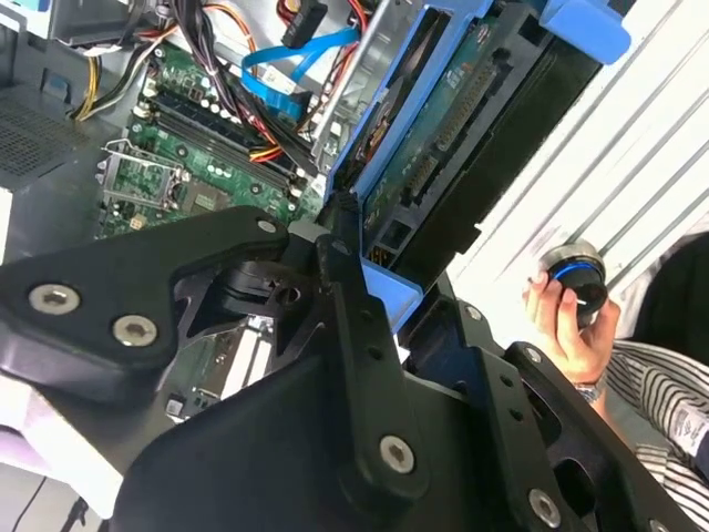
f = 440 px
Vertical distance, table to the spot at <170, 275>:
0.350 m
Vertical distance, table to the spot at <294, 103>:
0.184 m
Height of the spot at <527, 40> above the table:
0.308 m
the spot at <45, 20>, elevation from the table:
0.157 m
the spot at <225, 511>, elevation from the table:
0.386 m
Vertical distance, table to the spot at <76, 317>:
0.366 m
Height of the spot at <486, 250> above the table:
0.000 m
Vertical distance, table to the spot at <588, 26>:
0.315 m
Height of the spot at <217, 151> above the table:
0.023 m
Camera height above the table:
0.415 m
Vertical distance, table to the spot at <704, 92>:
0.000 m
